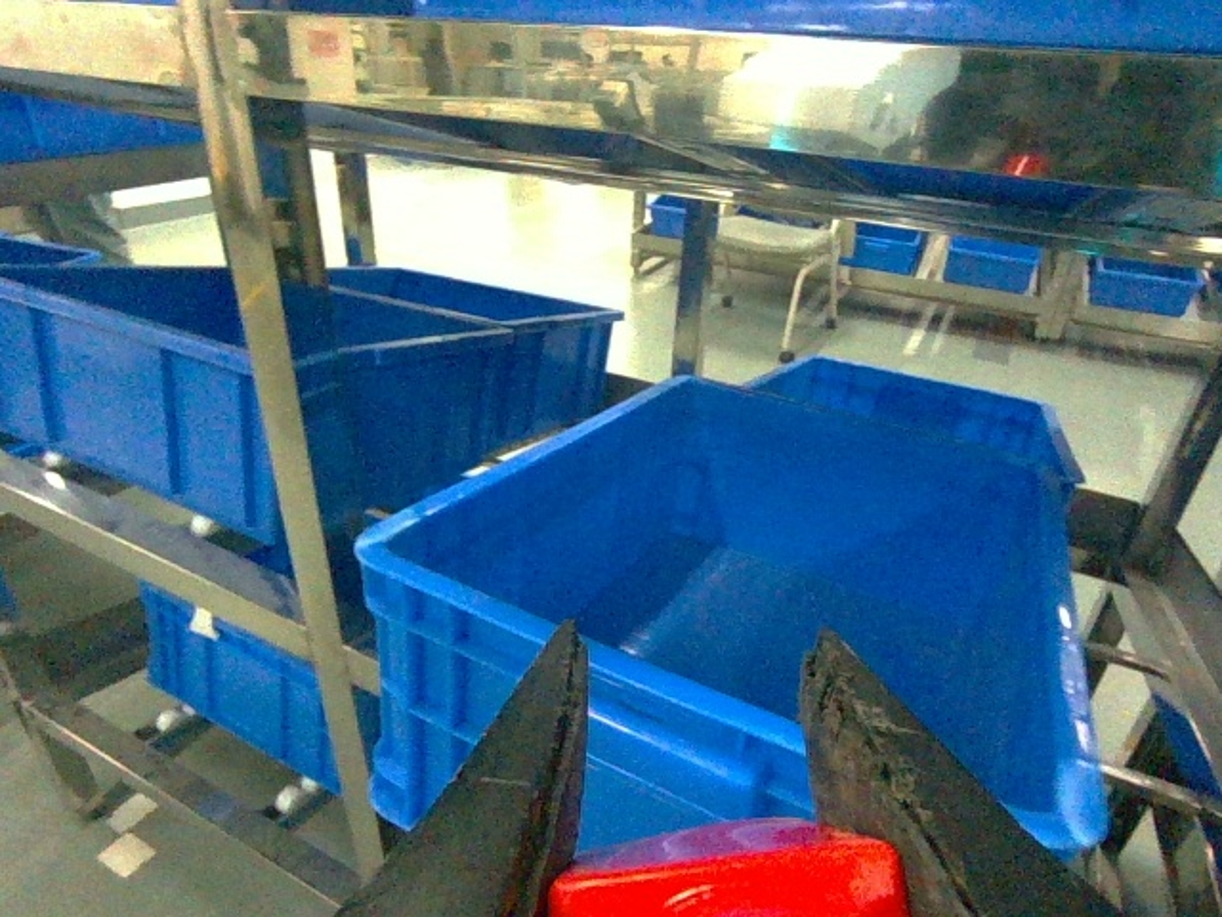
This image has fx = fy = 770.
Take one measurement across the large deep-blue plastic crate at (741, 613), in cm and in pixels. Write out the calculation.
Physical span ≈ 36.2 cm
Opposite edges: (370, 606), (1074, 621)
Span in pixels = √((1074 - 370)² + (621 - 606)²) = 704 px
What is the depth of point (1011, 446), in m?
1.013
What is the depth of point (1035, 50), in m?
0.219
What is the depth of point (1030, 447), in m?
0.977
